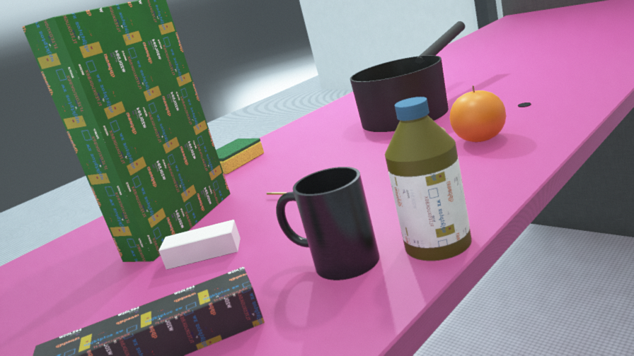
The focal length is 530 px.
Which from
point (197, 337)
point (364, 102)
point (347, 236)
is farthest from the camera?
point (364, 102)

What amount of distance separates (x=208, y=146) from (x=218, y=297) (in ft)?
1.223

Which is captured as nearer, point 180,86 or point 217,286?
point 217,286

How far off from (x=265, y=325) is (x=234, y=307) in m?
0.034

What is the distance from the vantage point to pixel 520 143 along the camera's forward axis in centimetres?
74.4

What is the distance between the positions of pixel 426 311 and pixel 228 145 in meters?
0.643

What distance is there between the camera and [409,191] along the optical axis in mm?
497

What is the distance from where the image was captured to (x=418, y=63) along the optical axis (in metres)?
1.038

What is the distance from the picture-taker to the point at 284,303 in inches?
20.21

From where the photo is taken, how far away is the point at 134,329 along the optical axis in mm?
459

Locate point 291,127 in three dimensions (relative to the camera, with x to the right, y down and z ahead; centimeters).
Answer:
(-5.6, -11.0, 115.5)

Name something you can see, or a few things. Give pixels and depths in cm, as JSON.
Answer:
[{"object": "pot", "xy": [403, 87], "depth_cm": 90.8}, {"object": "sponge", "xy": [238, 153], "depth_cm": 96.8}, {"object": "block", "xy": [199, 244], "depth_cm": 63.7}, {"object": "mug", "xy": [332, 222], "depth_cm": 50.4}]

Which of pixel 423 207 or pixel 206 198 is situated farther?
pixel 206 198

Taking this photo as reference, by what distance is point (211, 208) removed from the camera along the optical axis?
80.0cm

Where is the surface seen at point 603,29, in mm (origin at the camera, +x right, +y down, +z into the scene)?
(696, -362, 1289)

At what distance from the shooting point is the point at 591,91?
2.873 ft

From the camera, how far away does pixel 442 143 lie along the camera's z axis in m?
0.486

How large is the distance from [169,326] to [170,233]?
26.6 cm
